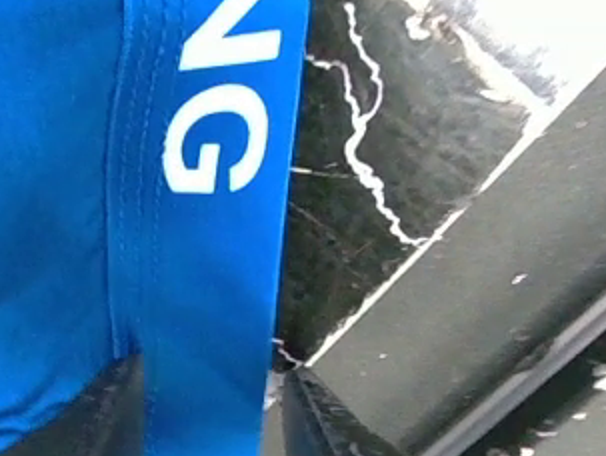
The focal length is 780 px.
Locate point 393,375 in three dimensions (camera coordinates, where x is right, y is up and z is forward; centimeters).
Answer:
(1.8, -3.0, 16.1)

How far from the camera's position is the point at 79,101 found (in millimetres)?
108

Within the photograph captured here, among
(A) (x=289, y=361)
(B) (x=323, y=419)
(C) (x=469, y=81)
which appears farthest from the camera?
(A) (x=289, y=361)

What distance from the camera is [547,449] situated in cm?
15.3

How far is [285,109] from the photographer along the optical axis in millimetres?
118

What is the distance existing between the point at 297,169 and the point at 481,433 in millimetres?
69

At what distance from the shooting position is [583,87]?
0.424ft

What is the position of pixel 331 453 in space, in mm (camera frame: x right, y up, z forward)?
(3, -28, 95)

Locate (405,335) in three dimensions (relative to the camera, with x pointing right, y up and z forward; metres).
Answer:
(0.020, -0.021, 0.157)

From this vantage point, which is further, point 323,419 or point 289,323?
point 289,323

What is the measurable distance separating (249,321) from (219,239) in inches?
0.67

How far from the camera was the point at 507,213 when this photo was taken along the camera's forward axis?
5.89 inches

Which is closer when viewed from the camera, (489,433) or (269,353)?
(269,353)

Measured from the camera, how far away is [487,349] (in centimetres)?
15.9

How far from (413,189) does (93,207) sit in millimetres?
54

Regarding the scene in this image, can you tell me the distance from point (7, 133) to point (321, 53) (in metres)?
0.05

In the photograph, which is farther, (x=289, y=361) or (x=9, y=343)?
(x=289, y=361)

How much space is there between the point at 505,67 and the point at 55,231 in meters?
0.07

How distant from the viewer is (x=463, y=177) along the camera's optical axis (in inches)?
5.31

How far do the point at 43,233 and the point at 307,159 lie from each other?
0.04 m

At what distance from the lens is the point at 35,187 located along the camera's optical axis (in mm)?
113

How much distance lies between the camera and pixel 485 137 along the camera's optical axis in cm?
13.2

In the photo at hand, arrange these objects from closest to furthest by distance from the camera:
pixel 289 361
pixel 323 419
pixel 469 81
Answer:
pixel 323 419 → pixel 469 81 → pixel 289 361
